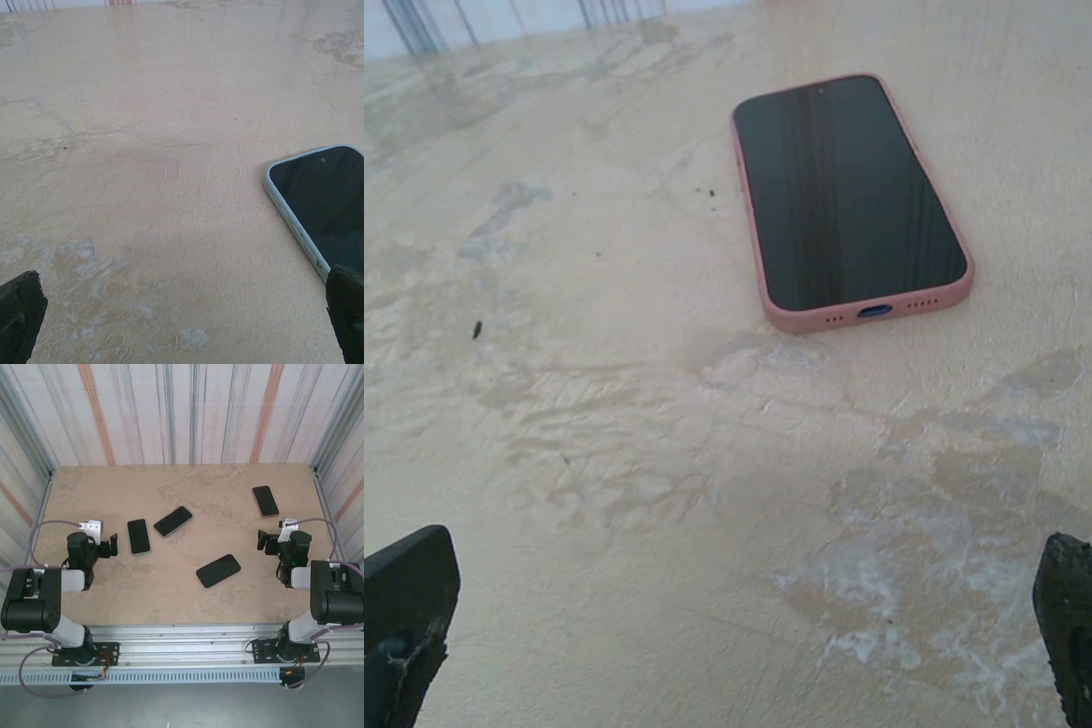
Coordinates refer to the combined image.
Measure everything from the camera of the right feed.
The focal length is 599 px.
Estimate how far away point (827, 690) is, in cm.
13.9
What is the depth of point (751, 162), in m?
0.261
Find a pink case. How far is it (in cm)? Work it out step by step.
Position in the image: (848, 193)
Edges: (748, 219), (934, 185)
Apparent size = √((934 − 748)² + (219 − 185)²) = 189 px
Real size ≈ 7.3 cm
Depth = focal length × real size ÷ apparent size = 599 × 7.3 ÷ 189 = 23.1 cm
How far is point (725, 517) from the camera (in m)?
0.170
